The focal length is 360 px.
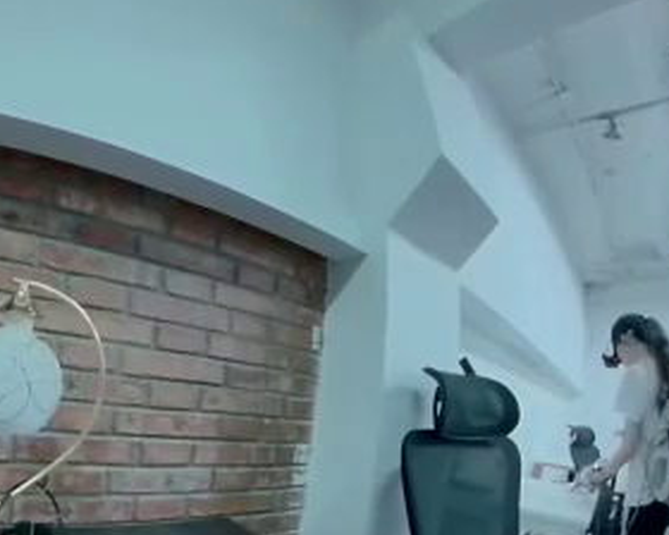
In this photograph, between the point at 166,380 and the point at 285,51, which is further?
the point at 285,51

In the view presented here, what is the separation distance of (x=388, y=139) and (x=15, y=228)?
89.9 centimetres

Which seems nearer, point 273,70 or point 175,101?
point 175,101

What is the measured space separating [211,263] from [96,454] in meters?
0.468

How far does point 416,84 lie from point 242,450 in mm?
1008

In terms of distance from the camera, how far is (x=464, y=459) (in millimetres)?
800

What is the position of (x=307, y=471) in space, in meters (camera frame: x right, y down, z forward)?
(-0.038, 0.521, 0.861)

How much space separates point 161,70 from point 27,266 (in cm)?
44.7

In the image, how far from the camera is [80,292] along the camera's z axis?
0.525 m

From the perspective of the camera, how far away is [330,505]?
2.605 feet

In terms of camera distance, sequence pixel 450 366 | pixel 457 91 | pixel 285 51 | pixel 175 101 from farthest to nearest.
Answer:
pixel 457 91
pixel 450 366
pixel 285 51
pixel 175 101

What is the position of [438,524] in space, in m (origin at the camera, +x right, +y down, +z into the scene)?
(0.258, 0.497, 0.671)

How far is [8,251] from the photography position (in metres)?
0.441

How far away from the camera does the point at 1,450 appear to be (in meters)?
0.344

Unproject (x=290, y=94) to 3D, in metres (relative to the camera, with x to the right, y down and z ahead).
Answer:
(-0.082, -0.423, 0.902)

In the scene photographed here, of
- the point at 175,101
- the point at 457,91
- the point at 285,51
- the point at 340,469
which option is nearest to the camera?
the point at 175,101

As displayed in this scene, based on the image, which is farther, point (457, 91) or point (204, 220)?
point (457, 91)

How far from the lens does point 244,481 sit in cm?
70.6

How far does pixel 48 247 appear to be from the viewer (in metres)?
0.500

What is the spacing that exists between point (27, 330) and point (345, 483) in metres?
0.775

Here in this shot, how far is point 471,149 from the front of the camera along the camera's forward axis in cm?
112.4

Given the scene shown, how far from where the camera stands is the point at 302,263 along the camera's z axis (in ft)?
3.240

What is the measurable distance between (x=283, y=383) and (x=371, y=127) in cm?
72.9
